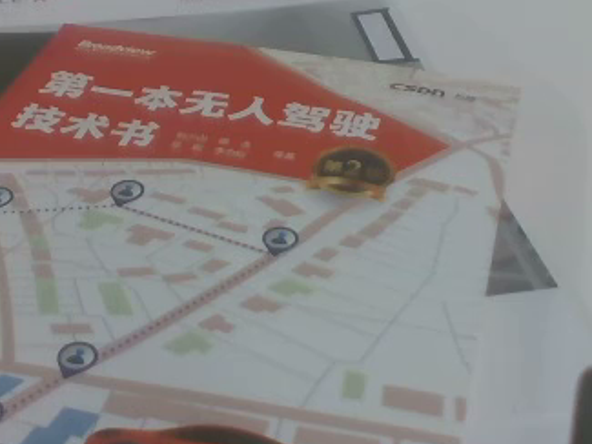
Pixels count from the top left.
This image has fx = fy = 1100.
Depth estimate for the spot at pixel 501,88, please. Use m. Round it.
0.41 m or so.
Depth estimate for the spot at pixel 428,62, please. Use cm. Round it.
Roughly 45 cm from the viewpoint.
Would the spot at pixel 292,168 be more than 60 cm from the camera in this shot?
No.
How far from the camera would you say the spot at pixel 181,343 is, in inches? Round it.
The depth is 12 in.
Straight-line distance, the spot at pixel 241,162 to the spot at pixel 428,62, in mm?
Roughly 121 mm.
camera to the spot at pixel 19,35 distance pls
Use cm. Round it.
The spot at pixel 19,35 sits about 47 cm away.
